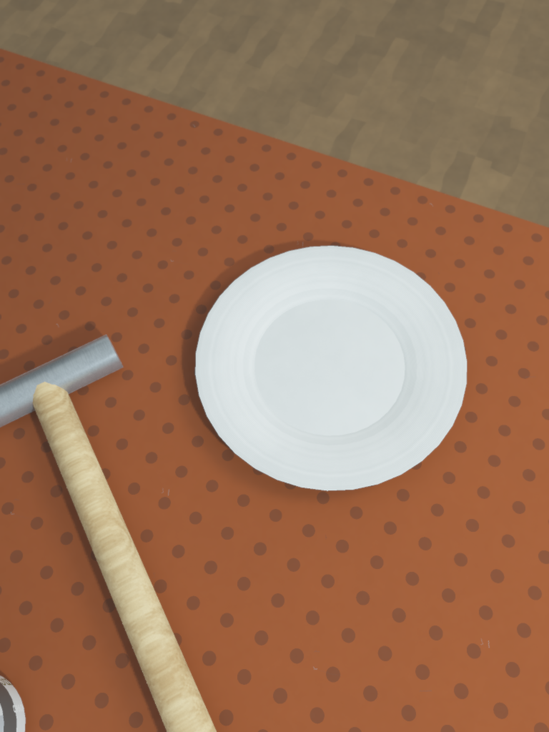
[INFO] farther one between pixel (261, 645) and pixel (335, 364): pixel (335, 364)
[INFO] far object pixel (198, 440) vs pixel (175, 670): pixel (198, 440)
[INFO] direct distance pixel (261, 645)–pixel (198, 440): 14 centimetres
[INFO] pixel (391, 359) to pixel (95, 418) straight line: 22 centimetres
